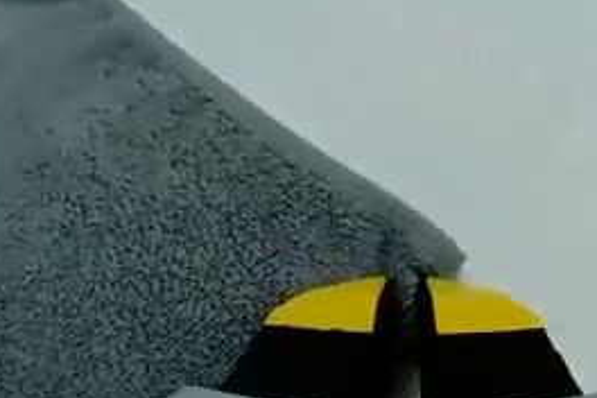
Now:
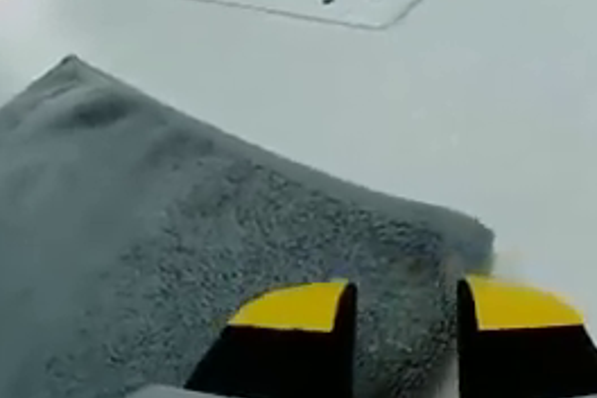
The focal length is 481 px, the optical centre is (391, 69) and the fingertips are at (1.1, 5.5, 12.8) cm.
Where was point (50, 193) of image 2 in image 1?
out of view
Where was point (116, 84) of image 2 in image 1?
out of view
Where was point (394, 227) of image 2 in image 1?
[358, 219]
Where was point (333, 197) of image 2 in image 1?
[289, 161]
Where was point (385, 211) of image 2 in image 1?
[350, 196]
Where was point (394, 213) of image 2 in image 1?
[360, 202]
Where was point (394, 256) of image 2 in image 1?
[353, 255]
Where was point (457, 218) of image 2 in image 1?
[426, 227]
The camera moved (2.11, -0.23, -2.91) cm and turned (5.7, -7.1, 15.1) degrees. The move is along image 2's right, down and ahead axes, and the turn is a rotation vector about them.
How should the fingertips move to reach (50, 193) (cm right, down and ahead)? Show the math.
In image 1: out of view, so can't triangulate
Estimated depth ≈ 20.4 cm
Right of the camera ≈ -18.4 cm
Down from the camera ≈ 6.7 cm
Offset = (right, down, depth) - fingertips = (-18.4, 6.7, 20.4) - (1.1, 5.5, 12.8) = (-19.5, 1.2, 7.6) cm
Is that point where the fingertips would close? no
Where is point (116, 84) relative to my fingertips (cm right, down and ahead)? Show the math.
In image 1: out of view, so can't triangulate
Estimated depth ≈ 28.7 cm
Right of the camera ≈ -18.7 cm
Down from the camera ≈ 1.1 cm
Offset = (right, down, depth) - fingertips = (-18.7, 1.1, 28.7) - (1.1, 5.5, 12.8) = (-19.8, -4.4, 15.9) cm
Is that point where the fingertips would close? no
